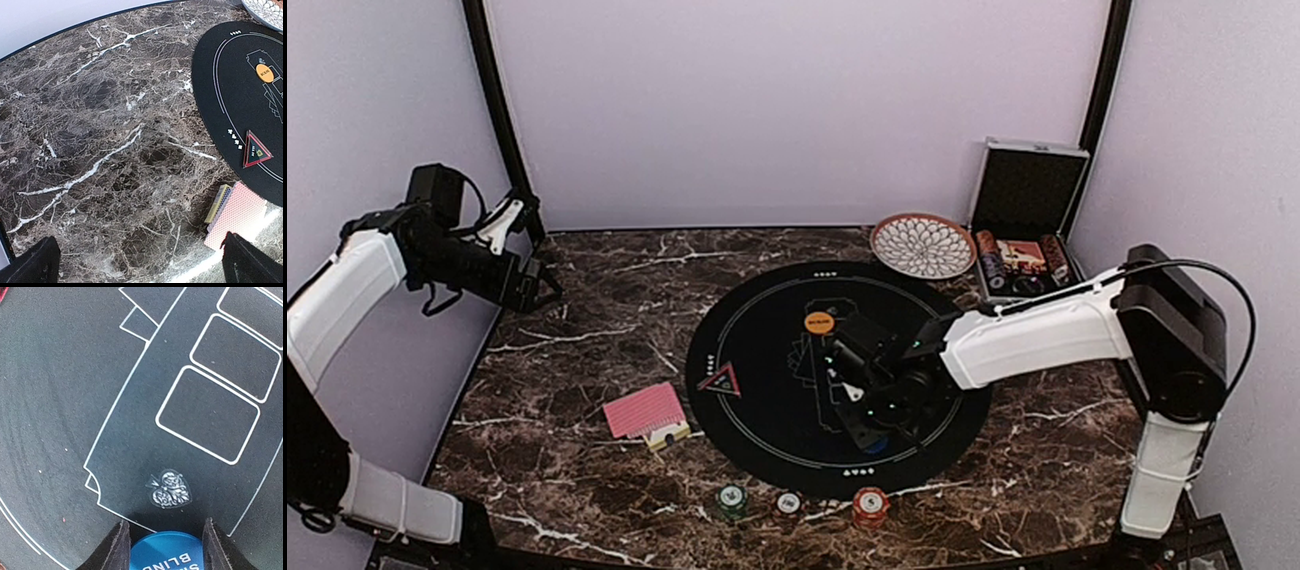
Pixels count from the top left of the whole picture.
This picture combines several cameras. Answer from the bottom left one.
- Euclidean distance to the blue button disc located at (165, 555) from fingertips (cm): 1.3
